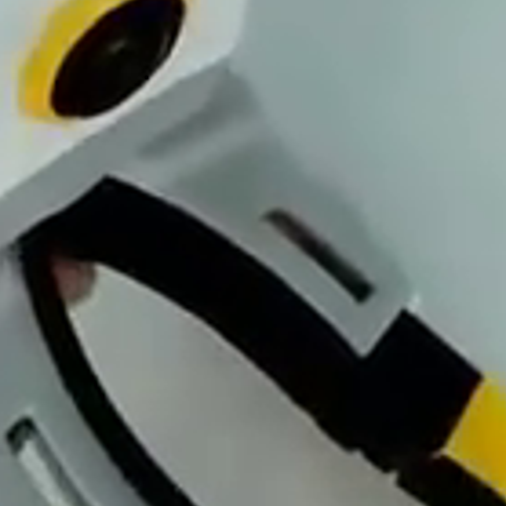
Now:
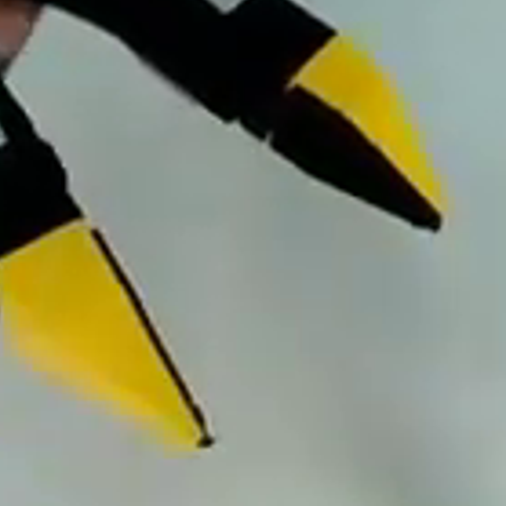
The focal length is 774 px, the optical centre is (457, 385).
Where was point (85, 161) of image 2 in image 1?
hidden
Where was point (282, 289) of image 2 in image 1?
hidden
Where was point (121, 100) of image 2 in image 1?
hidden
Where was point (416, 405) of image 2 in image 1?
out of view
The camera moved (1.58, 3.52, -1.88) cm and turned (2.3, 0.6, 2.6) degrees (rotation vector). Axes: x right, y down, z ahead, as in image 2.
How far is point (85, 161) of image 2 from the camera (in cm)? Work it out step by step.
In image 1: hidden, so can't triangulate
Depth by eye ≈ 28.9 cm
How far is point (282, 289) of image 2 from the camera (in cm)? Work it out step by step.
In image 1: hidden, so can't triangulate
Depth by eye ≈ 24.2 cm
